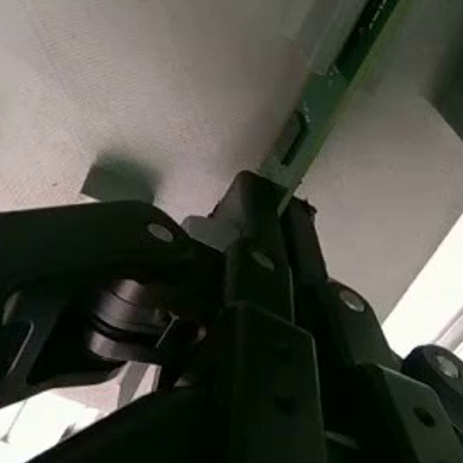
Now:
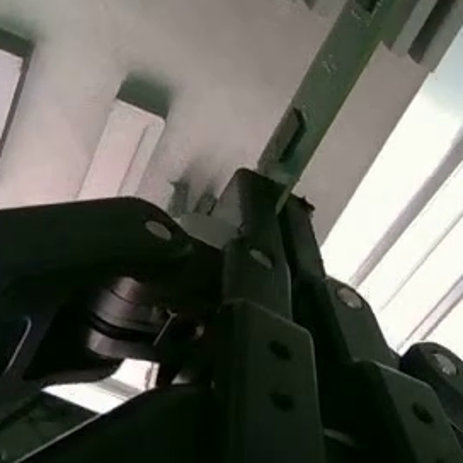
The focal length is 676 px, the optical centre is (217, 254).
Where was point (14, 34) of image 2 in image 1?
out of view
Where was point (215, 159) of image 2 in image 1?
hidden
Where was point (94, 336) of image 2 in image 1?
on the gripper
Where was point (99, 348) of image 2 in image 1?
on the gripper
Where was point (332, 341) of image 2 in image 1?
on the gripper
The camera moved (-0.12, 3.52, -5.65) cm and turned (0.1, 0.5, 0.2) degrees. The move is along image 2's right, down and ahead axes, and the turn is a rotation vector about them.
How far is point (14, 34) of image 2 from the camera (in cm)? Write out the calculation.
Match in image 1: out of view, so can't triangulate
Estimated depth ≈ 21.2 cm
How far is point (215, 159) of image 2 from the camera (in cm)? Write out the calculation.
Match in image 1: hidden, so can't triangulate
Estimated depth ≈ 23.4 cm
